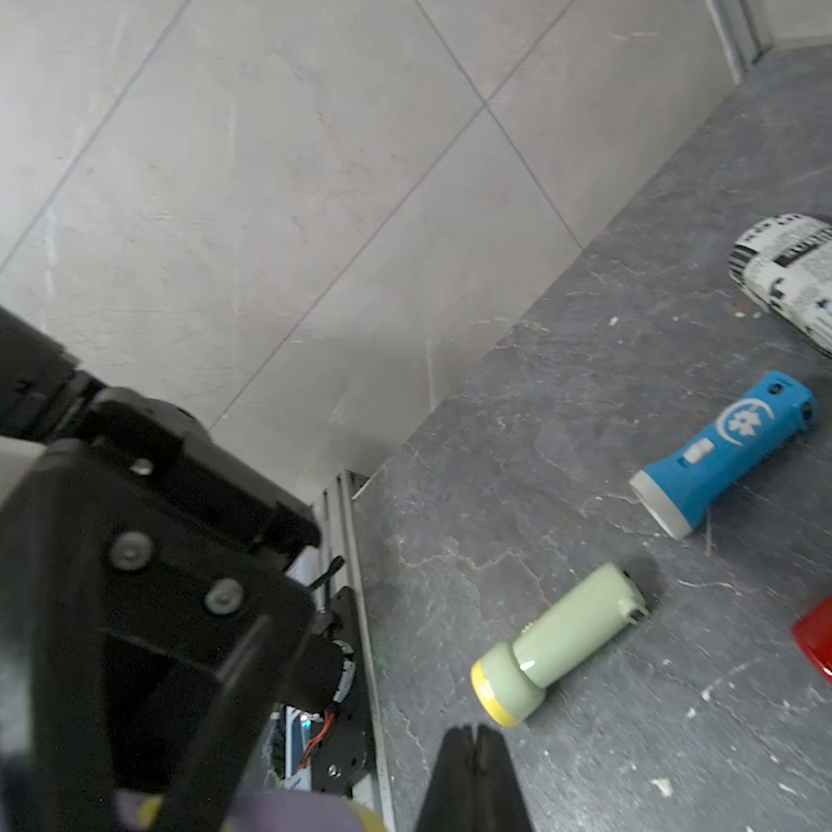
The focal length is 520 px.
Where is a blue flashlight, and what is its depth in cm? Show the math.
Location: (683, 481)
Endpoints: (651, 513), (802, 385)
Apparent span = sqrt((802 - 651)**2 + (513 - 385)**2) = 198 px
Actual span ~ 11.5 cm
Distance from the camera = focal length * actual span / apparent span = 520 * 11.5 / 198 = 30.2 cm
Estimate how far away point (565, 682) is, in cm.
35.5
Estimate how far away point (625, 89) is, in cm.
62.6
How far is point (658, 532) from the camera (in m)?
0.366
